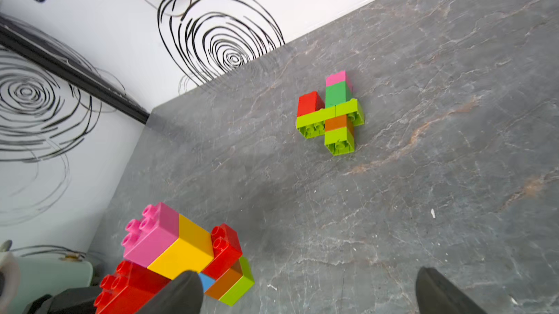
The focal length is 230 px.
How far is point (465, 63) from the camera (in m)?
0.292
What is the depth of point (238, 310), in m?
0.298
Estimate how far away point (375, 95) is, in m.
0.340
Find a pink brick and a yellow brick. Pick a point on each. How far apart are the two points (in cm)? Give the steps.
Pink brick: at (153, 233), depth ≈ 17.1 cm
Yellow brick: at (188, 255), depth ≈ 18.8 cm
Difference across the image ≈ 2.8 cm
Depth difference = 18.8 - 17.1 = 1.7 cm
Straight-line distance = √(difference across the image² + depth difference²) = √(2.8² + 1.7²) = 3.3 cm
